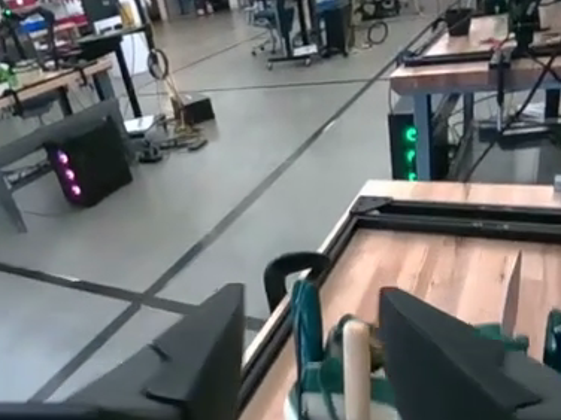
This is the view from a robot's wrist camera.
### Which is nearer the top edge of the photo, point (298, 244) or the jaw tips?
Point (298, 244).

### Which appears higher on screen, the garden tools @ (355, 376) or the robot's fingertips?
The robot's fingertips.

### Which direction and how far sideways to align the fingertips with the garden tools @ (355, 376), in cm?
Right by 5.0 cm.

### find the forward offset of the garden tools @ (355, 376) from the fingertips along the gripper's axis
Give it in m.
About 0.185 m.

